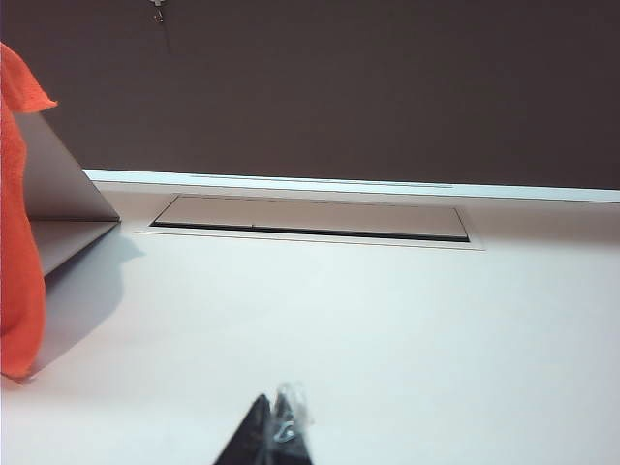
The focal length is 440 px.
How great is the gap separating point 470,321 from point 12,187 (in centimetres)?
36.1

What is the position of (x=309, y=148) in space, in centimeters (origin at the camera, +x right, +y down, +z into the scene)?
(-0.8, -11.2, 59.6)

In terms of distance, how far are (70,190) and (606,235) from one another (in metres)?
0.605

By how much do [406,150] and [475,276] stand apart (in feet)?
0.710

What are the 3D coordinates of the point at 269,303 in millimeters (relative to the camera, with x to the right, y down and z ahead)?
(-41, 65, 394)

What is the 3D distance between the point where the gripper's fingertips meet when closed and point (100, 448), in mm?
225

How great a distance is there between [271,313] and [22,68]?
0.277 meters

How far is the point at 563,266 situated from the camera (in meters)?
0.458

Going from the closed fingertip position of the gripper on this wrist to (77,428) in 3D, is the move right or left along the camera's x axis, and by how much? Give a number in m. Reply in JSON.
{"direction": "left", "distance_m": 0.139}

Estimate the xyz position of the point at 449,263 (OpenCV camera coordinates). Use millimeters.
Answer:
(141, 33, 462)

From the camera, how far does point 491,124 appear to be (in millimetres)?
563

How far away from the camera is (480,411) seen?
11.55 inches

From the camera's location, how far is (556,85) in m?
0.533

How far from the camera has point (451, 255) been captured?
1.561 ft

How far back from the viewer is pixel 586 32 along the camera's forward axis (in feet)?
1.641

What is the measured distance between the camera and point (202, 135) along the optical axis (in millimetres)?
599

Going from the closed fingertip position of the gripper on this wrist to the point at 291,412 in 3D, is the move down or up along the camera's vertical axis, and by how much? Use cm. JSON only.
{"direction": "down", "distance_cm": 8.2}

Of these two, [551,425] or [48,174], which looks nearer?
[551,425]

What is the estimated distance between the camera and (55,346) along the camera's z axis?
0.340 meters

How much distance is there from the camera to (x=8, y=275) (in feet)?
1.054

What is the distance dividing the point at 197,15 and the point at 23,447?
18.47 inches

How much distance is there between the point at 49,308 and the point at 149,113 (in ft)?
0.999

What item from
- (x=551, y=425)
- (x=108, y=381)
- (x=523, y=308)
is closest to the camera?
(x=551, y=425)

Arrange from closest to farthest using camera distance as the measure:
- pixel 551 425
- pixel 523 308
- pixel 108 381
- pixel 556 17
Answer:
1. pixel 551 425
2. pixel 108 381
3. pixel 523 308
4. pixel 556 17

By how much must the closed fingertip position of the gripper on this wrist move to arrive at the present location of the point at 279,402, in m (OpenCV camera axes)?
(-0.015, 0.078, 0.200)

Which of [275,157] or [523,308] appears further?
[275,157]

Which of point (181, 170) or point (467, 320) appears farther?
point (181, 170)
